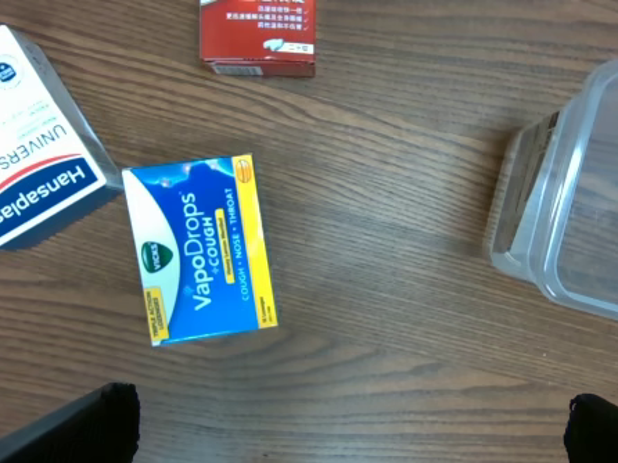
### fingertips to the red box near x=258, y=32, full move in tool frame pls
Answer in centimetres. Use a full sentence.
In the end effector's own frame, reaching the red box near x=258, y=32 takes a move of 6cm left, 7cm up and 24cm forward.

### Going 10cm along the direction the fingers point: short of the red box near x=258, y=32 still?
yes

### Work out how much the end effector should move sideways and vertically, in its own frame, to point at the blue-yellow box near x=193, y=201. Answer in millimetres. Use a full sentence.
Aligning the claw with the blue-yellow box near x=193, y=201 in the end effector's frame takes 97mm left and 23mm down.

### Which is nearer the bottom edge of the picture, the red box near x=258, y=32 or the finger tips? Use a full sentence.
The finger tips are nearer the bottom of the picture than the red box near x=258, y=32.

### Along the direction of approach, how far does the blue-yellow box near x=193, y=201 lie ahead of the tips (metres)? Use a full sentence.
The forward offset of the blue-yellow box near x=193, y=201 from the gripper's fingertips along the approach axis is 0.19m.

